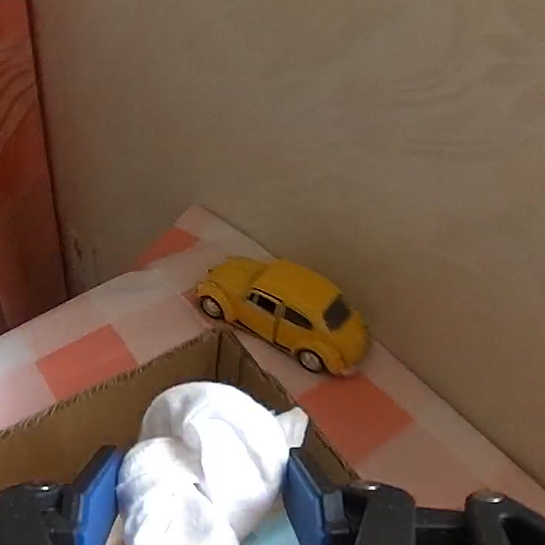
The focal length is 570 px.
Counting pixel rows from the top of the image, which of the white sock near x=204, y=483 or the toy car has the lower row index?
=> The toy car.
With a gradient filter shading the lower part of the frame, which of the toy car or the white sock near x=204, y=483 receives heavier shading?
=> The white sock.
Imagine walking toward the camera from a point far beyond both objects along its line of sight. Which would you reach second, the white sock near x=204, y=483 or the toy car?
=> The white sock.
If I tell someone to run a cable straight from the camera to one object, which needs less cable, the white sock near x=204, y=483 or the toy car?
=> The white sock.
